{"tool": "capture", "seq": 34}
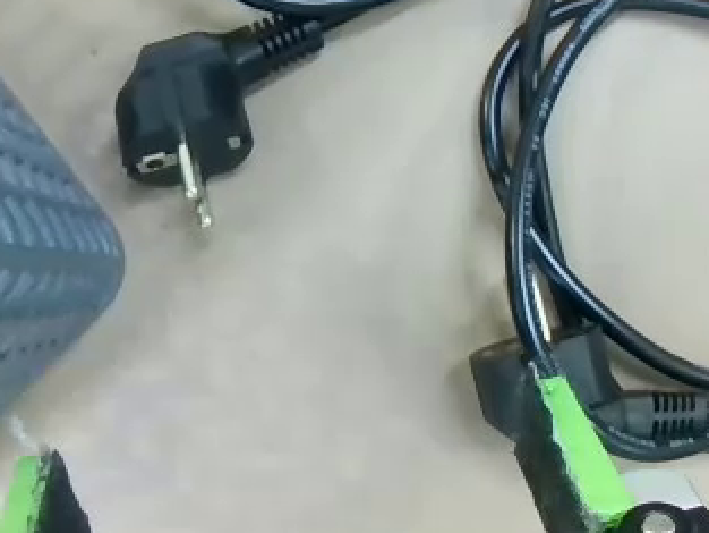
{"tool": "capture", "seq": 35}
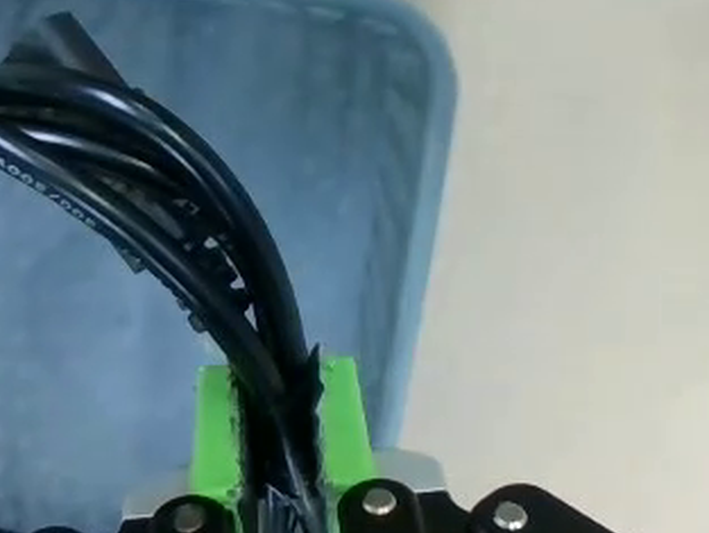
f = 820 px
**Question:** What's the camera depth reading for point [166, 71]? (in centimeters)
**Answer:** ~31.2 cm.

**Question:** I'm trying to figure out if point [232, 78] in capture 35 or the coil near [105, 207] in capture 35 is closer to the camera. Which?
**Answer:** The coil near [105, 207] in capture 35.

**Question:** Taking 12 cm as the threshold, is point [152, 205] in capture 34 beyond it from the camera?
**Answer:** Yes.

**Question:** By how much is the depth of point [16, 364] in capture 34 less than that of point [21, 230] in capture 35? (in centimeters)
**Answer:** 12.9 cm.

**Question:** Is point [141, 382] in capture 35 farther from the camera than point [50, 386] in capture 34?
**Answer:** Yes.

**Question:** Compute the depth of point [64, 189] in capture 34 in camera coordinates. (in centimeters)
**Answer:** ~21.7 cm.

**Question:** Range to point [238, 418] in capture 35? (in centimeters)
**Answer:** ~13.6 cm.

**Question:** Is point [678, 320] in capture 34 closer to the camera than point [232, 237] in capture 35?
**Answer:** No.

